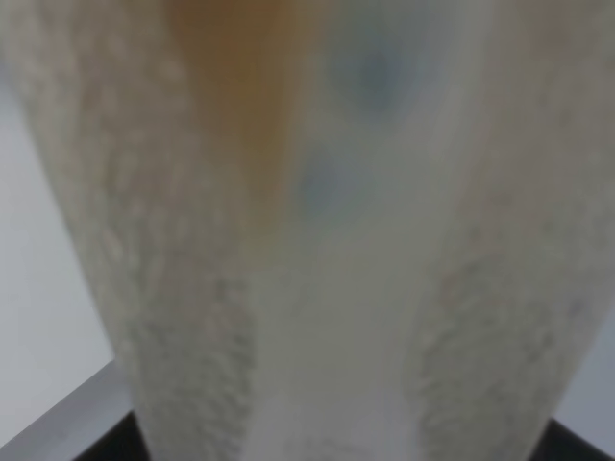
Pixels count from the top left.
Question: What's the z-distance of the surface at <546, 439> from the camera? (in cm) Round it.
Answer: 10 cm.

